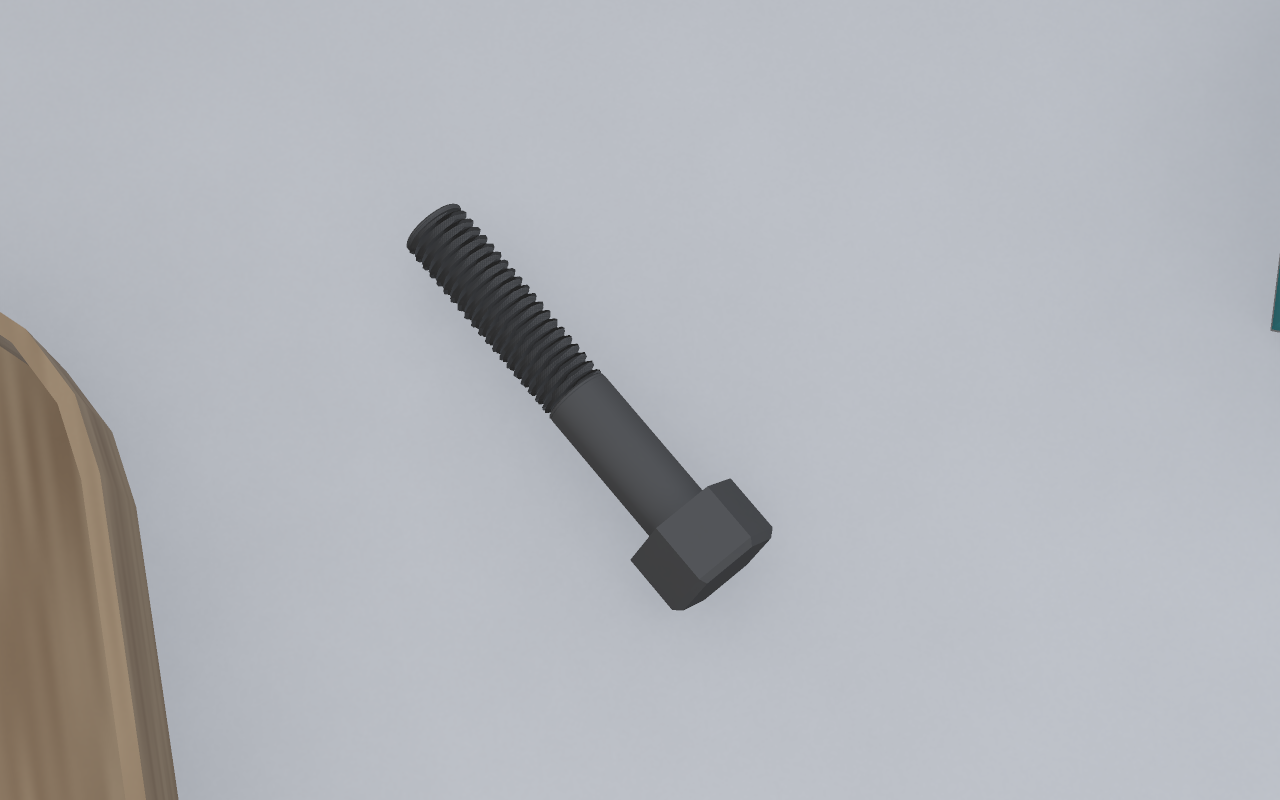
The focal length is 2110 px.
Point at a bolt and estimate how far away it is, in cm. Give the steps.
Location: (596, 419)
Opposite edges: (427, 216), (729, 577)
Size in pixels = √((729 − 427)² + (577 − 216)²) = 471 px
True size ≈ 6.6 cm
Depth = focal length × true size ÷ size in pixels = 2110 × 6.6 ÷ 471 = 29.6 cm
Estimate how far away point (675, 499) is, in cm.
28.7
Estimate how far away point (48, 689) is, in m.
0.29
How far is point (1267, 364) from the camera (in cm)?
30.5
